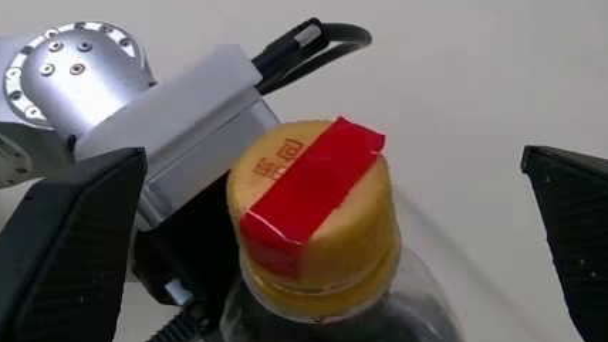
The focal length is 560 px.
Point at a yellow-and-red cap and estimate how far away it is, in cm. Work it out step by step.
Position in the image: (313, 203)
Endpoints: (297, 123), (330, 314)
Size in the image = √((330 - 297)² + (314 - 123)²) = 194 px
True size ≈ 3.7 cm
Distance = focal length · true size / size in the image = 560 · 3.7 / 194 = 10.7 cm
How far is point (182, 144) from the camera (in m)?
0.140
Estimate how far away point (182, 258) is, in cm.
15.9
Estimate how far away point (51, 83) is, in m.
0.205
